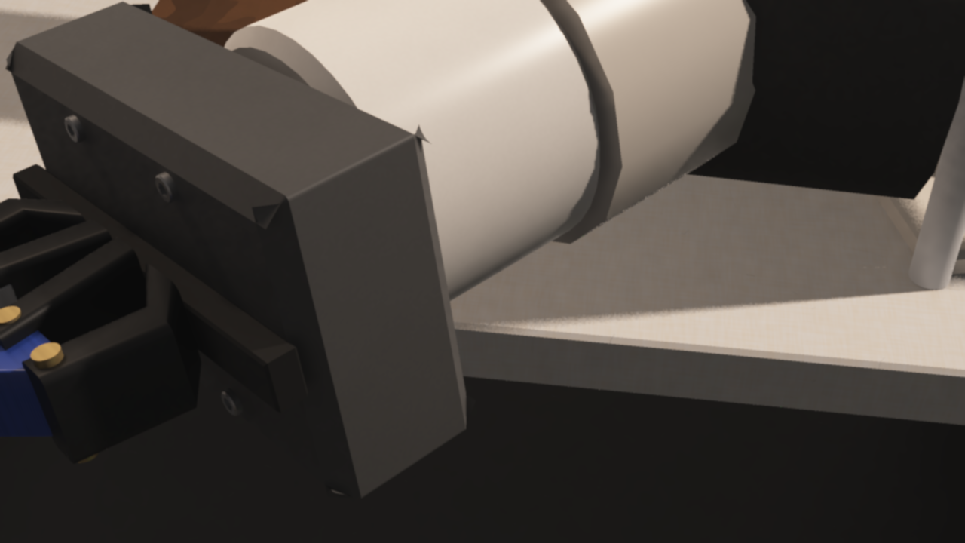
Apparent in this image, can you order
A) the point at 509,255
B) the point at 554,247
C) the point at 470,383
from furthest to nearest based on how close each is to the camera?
the point at 470,383, the point at 554,247, the point at 509,255

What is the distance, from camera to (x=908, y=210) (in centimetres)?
57.1

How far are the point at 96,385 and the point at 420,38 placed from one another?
0.273 feet

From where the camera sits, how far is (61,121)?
0.239m

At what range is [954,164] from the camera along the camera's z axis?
504 millimetres

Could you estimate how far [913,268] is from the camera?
21.37 inches

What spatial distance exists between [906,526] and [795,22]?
51.26 inches

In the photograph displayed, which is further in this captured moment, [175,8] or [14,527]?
[14,527]

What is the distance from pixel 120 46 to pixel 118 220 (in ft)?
0.107

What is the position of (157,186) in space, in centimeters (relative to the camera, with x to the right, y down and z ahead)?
(-5.2, -1.4, 21.0)

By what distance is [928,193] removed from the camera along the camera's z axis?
1.907ft

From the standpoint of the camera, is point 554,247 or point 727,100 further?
point 554,247

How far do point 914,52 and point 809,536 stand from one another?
1.256 meters

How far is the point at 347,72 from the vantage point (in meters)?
0.225

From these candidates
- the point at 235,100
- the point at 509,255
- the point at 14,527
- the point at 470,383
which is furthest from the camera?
the point at 470,383

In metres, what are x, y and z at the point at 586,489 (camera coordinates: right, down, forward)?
(0.119, 0.250, 1.491)

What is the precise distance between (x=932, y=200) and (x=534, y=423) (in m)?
1.079

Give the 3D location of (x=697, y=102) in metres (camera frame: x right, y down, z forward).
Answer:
(0.043, -0.034, 0.262)

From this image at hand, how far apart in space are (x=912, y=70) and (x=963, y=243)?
12.32 inches

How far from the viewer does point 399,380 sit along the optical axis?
214mm

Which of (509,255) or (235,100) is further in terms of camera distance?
(509,255)

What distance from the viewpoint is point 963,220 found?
0.520 metres

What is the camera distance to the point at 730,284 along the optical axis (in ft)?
1.781
